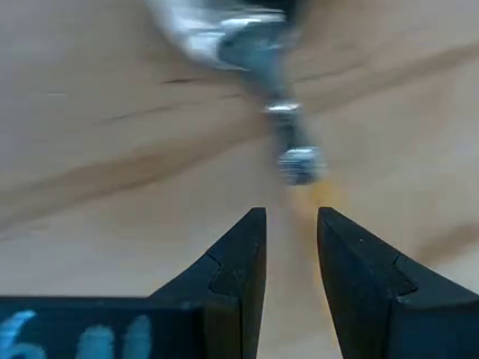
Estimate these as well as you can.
**Relative to where the hand is now, is the spoon left or right?
Options: left | right**
left

**In the camera on the hand, the spoon is how much up or down from the gripper center line?
Options: up: 0.06 m | down: 0.06 m**
up: 0.06 m

